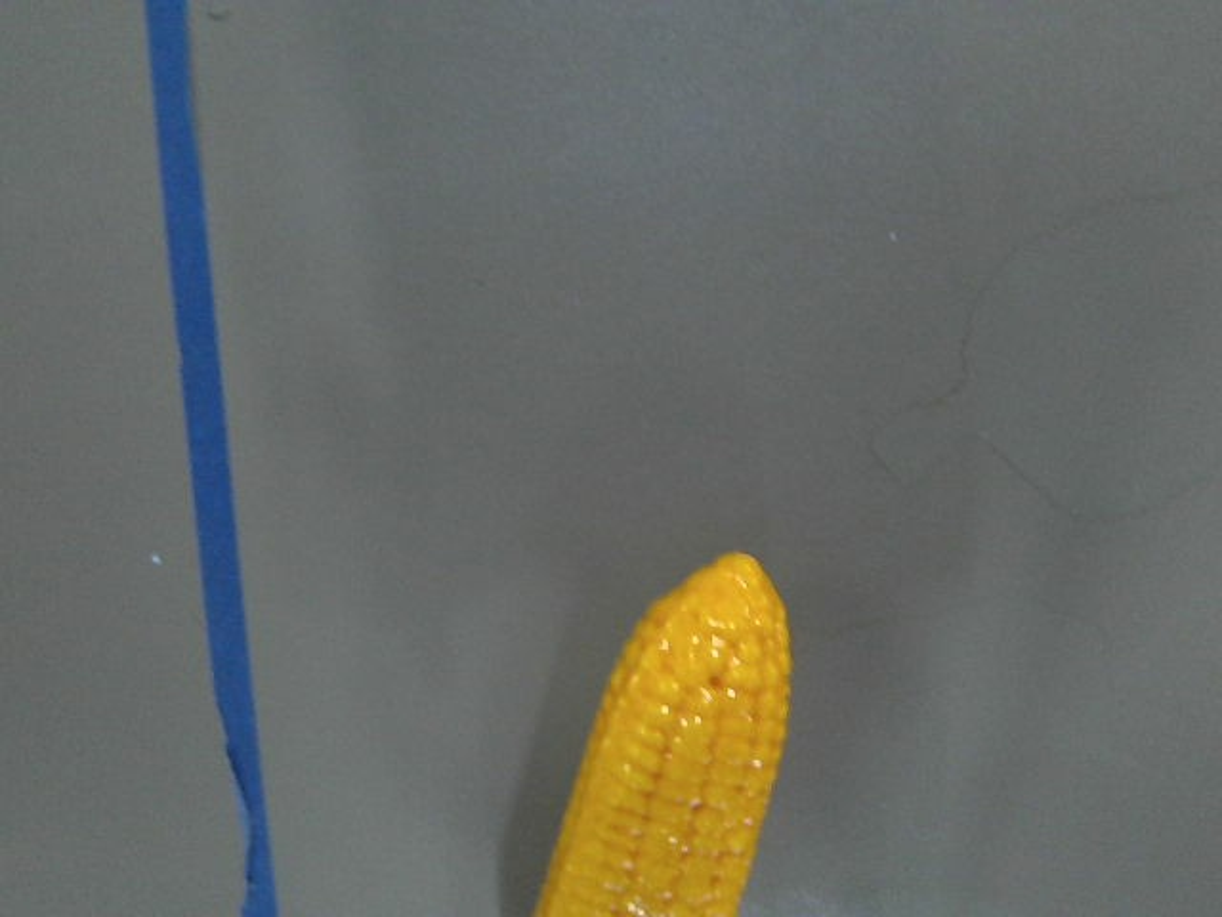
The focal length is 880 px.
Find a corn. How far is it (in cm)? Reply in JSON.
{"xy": [676, 774], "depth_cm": 17.3}
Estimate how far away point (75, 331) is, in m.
0.210
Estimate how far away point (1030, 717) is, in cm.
20.6
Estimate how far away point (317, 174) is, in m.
0.199
